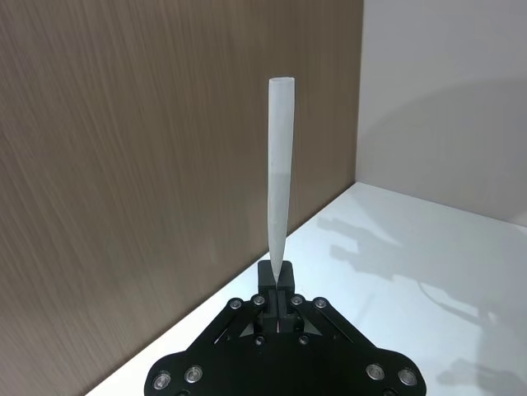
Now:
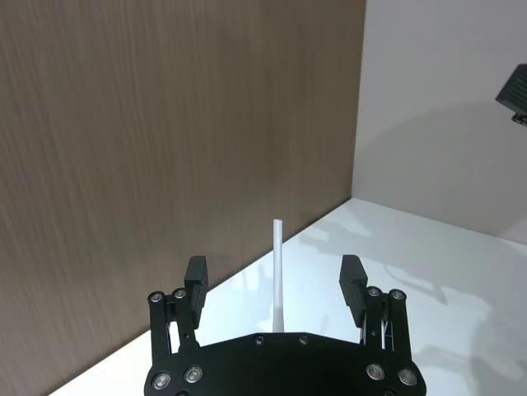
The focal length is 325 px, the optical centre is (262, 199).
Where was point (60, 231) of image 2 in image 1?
[43, 265]
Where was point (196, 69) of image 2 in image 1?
[175, 74]
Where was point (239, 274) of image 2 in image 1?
[239, 276]
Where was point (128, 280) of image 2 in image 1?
[123, 300]
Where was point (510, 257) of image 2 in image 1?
[524, 246]
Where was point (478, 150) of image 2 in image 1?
[491, 132]
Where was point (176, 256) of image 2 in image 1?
[172, 268]
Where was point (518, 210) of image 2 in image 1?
out of view
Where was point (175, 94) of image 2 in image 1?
[154, 105]
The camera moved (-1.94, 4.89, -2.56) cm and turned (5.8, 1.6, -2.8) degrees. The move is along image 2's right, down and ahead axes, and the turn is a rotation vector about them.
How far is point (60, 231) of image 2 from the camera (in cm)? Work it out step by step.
Same point in image 1: (43, 265)
Lens distortion: small
Corrected for the turn = (43, 265) rotated by (-5.8, -1.6, 2.8) degrees = (20, 290)
Shift in y = 290 − 231 = 59 px
Pixels from centre = 290 − 199 = 91 px
Depth = (focal length × move down − pixels from centre × move ahead) ÷ shift = (325 × 4.89 − 91 × (-2.56)) ÷ 59 = (1589.25 − (-232.96)) ÷ 59 = 1822.21 ÷ 59 = 30.9 cm
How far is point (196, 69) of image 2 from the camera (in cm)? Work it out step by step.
Same point in image 1: (175, 74)
Lens distortion: small
Corrected for the turn = (175, 74) rotated by (-5.8, -1.6, 2.8) degrees = (174, 106)
Shift in y = 106 − 69 = 37 px
Pixels from centre = 106 − 199 = -93 px
Depth = (focal length × move down − pixels from centre × move ahead) ÷ shift = (325 × 4.89 − (-93) × (-2.56)) ÷ 37 = (1589.25 − 238.08) ÷ 37 = 1351.17 ÷ 37 = 36.5 cm
